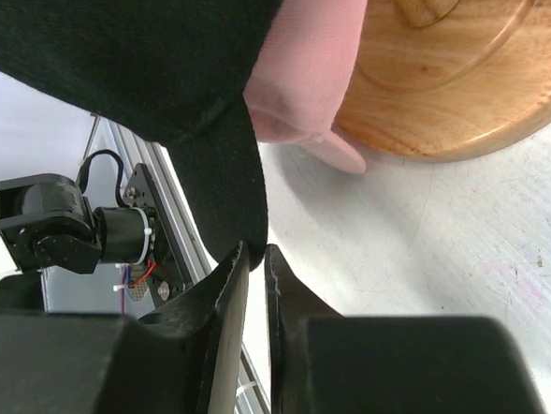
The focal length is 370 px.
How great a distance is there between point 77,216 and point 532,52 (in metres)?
0.35

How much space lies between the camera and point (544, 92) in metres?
0.14

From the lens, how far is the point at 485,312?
16.8cm

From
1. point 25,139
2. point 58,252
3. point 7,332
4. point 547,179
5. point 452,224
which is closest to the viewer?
point 7,332

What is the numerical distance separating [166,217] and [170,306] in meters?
0.34

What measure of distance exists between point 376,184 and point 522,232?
0.08 metres

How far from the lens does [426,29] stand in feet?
0.56

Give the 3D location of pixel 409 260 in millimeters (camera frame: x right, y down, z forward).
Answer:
(72, 29, 198)

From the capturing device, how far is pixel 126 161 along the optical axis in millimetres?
523

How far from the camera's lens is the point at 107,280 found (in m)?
0.55

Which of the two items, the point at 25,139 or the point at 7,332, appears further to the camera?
the point at 25,139

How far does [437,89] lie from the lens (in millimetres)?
170

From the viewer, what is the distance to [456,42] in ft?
0.53

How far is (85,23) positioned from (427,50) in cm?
14.8

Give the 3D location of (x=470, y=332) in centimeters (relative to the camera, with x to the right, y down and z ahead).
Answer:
(1.8, 1.2, 3.4)

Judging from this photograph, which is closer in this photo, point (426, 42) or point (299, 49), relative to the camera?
point (299, 49)

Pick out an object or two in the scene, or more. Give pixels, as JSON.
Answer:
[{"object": "pink cap", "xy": [313, 66]}]

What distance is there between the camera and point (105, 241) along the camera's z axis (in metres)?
0.37
